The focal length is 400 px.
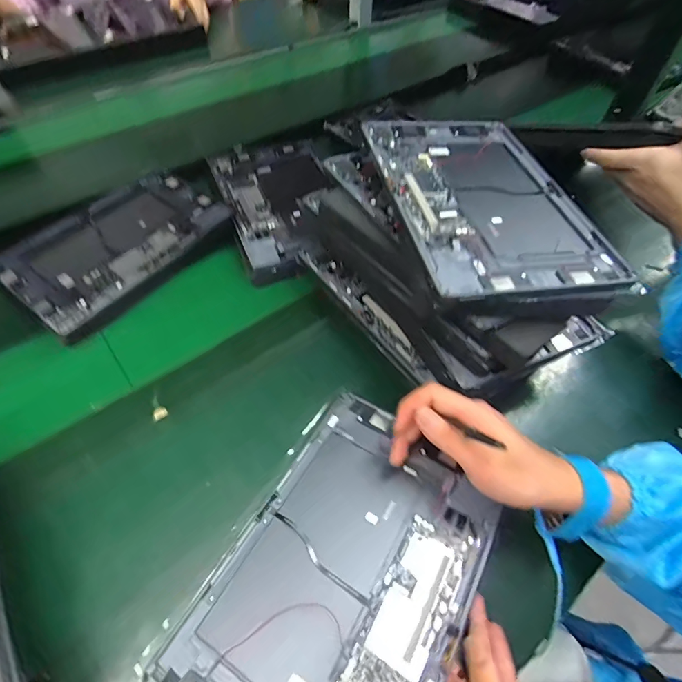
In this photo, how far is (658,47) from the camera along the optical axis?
51.4cm

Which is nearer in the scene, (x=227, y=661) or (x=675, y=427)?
(x=227, y=661)

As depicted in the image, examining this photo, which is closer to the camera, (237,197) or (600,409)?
(600,409)

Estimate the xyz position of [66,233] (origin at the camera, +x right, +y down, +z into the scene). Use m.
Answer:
(-0.347, -0.136, 0.510)

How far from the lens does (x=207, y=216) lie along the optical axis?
526mm

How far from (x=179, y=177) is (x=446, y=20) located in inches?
35.81

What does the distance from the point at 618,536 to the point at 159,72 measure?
45.15 inches

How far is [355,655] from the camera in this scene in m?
0.268

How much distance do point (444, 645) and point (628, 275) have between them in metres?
0.296

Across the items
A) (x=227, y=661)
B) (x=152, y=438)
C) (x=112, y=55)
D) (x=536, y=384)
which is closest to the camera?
(x=227, y=661)

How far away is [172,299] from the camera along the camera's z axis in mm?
472

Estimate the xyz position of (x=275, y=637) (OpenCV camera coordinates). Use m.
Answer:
(-0.045, 0.203, 0.276)

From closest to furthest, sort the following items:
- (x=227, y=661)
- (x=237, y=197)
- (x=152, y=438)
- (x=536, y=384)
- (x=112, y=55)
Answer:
(x=227, y=661), (x=152, y=438), (x=536, y=384), (x=237, y=197), (x=112, y=55)

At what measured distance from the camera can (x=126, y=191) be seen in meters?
0.557

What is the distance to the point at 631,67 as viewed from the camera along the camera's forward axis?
1.887 feet

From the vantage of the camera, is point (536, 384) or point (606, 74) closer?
point (536, 384)

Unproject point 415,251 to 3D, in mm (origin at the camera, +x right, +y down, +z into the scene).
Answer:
(59, -71, 318)

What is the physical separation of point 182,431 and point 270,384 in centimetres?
9.7

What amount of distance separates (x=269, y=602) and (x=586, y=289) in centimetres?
32.7

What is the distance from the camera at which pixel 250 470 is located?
1.237ft

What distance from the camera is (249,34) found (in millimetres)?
2120

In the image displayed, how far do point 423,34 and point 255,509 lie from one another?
1.311 meters

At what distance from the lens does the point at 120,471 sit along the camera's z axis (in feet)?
1.205
